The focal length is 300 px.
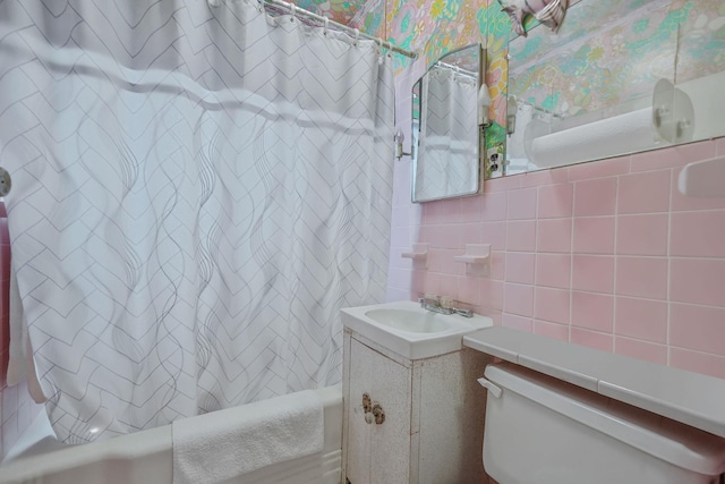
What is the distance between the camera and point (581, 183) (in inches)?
34.6

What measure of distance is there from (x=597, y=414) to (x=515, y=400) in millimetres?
191

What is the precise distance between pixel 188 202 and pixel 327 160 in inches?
22.8

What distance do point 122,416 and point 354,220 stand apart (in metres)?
1.10

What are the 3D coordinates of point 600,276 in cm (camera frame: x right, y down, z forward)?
(66, 9, 83)

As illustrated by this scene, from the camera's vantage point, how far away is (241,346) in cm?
119

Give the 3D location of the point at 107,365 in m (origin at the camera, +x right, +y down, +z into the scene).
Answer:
(-0.84, 0.41, 0.99)

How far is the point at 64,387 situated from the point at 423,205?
1.49 meters

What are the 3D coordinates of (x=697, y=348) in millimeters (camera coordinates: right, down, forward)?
(751, 239, 678)

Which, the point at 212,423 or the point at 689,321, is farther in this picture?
the point at 212,423

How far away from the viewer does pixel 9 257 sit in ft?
3.14

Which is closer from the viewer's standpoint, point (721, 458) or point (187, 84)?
point (721, 458)

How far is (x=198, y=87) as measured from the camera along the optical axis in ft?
3.59

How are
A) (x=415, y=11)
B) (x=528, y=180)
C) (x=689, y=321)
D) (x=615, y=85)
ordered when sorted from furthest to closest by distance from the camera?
(x=415, y=11)
(x=528, y=180)
(x=615, y=85)
(x=689, y=321)

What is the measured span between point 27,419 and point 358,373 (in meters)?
1.17

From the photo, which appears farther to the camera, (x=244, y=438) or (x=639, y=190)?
(x=244, y=438)

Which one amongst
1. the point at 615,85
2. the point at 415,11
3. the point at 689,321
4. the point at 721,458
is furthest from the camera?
the point at 415,11

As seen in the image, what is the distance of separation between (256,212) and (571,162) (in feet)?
3.49

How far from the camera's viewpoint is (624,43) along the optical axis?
80 centimetres

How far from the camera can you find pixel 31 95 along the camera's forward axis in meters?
0.87

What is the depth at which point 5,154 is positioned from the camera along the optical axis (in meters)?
0.86

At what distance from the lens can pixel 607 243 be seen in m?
0.82

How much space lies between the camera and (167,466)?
3.19ft
